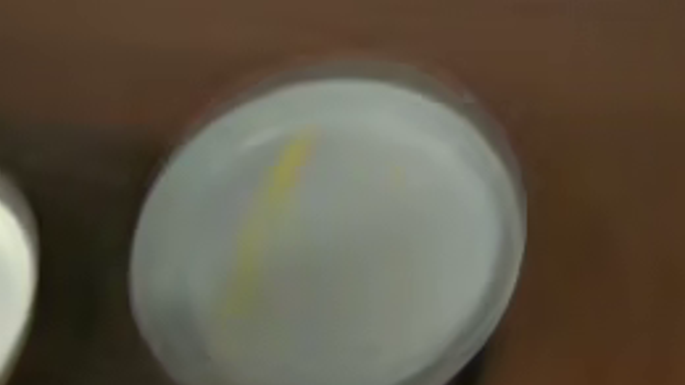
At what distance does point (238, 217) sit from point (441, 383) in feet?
0.450

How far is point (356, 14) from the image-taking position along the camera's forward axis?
0.561 m

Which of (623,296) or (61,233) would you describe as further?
(61,233)

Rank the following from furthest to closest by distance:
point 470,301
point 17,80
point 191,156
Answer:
point 17,80, point 191,156, point 470,301

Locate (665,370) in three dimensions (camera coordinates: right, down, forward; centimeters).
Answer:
(14.3, 7.8, 37.5)

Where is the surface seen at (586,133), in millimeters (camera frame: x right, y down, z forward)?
(137, -33, 473)

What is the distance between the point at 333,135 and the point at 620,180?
154 millimetres

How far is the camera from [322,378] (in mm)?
388

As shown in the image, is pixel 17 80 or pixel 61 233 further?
pixel 17 80

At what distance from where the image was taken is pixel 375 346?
1.293ft

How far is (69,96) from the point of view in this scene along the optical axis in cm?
53.5

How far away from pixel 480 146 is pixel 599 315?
3.89 inches

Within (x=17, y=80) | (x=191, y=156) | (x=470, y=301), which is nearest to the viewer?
(x=470, y=301)

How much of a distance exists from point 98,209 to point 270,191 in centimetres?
9.7

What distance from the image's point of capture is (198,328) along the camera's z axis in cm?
41.0

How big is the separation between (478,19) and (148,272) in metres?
0.268

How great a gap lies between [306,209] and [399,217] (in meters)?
0.048

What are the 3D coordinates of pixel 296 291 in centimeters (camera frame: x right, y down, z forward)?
(-2.2, 4.7, 41.6)

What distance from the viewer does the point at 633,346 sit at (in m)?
0.385

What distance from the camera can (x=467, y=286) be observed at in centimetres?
40.3

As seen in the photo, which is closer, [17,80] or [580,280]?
[580,280]

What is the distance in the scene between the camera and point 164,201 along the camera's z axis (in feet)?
1.435

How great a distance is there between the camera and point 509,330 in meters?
0.396
